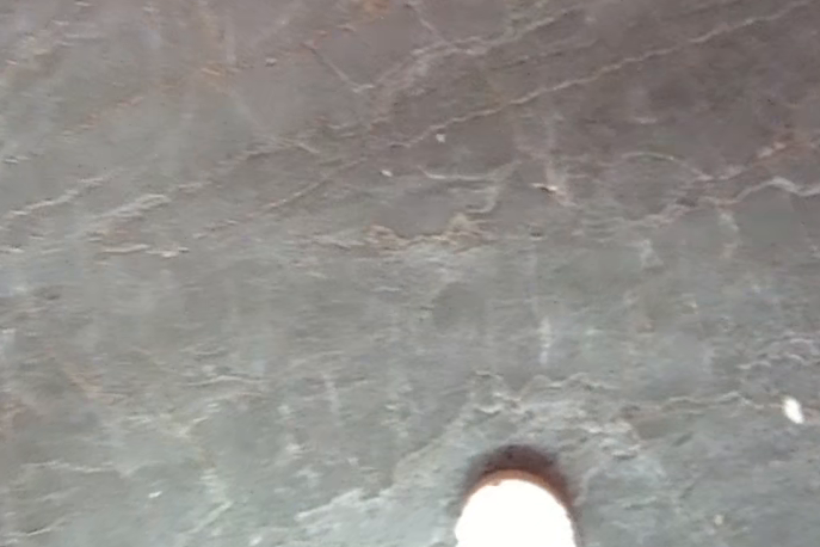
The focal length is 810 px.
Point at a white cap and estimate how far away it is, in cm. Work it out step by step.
Pixel: (518, 536)
Opposite edges: (456, 542), (575, 542)
Apparent size = 575 - 456 = 119 px
Real size: about 3.1 cm
Depth = focal length * real size / apparent size = 810 * 3.1 / 119 = 21.1 cm
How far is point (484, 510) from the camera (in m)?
0.214
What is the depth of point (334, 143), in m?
0.244
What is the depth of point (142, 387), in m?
0.251
